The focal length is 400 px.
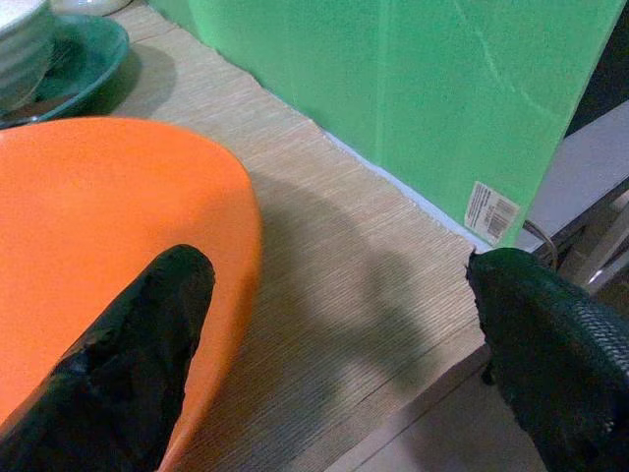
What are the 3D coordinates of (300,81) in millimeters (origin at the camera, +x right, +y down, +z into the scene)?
(-8, -95, 247)

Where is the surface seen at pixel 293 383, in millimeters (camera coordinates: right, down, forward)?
(-7, 55, 145)

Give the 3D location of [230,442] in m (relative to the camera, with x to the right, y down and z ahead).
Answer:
(-0.028, 0.071, 0.133)

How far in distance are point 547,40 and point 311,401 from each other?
0.139m

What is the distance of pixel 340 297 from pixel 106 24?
0.311 metres

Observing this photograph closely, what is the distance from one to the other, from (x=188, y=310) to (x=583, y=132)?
0.790ft

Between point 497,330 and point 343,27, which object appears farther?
point 343,27

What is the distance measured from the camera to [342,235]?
0.192 m

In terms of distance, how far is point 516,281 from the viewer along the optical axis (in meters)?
0.080

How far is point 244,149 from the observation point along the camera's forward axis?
0.245m

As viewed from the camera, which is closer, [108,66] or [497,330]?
[497,330]

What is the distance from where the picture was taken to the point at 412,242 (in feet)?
0.608

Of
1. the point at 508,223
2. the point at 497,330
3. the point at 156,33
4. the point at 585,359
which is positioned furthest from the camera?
the point at 156,33

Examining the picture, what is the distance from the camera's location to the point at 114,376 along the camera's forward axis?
2.38 inches

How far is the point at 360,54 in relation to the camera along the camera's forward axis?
188 mm

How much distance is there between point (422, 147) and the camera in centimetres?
18.6

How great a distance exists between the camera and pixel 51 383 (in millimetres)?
56

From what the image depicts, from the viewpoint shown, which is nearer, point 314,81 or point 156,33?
point 314,81

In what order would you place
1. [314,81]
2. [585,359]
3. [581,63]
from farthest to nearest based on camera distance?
[314,81] → [581,63] → [585,359]

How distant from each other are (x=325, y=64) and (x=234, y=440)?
0.605 ft

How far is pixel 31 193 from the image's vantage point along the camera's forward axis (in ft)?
0.612

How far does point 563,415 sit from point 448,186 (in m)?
0.132

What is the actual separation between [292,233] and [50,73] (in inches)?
10.93
